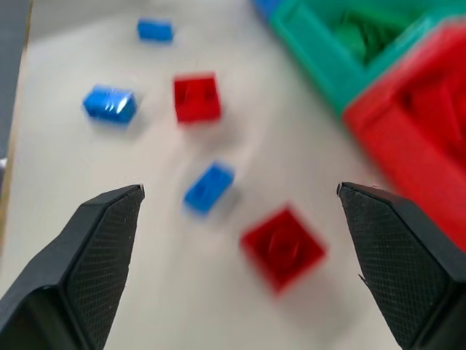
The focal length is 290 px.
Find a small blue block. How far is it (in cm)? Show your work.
Position in the image: (209, 187)
Endpoints: (192, 209), (226, 166)
Apparent size = sqrt((226 - 192)**2 + (209 - 166)**2) = 55 px
True size ~ 3.4 cm
Depth = focal length * true size / apparent size = 290 * 3.4 / 55 = 17.9 cm
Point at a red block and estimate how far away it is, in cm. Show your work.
Position in the image: (280, 247)
Endpoints: (263, 222), (302, 273)
Apparent size = sqrt((302 - 263)**2 + (273 - 222)**2) = 64 px
True size ~ 3.0 cm
Depth = focal length * true size / apparent size = 290 * 3.0 / 64 = 13.6 cm
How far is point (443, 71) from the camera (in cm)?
16.2
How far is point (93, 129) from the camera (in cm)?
21.5
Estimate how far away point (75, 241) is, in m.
0.064
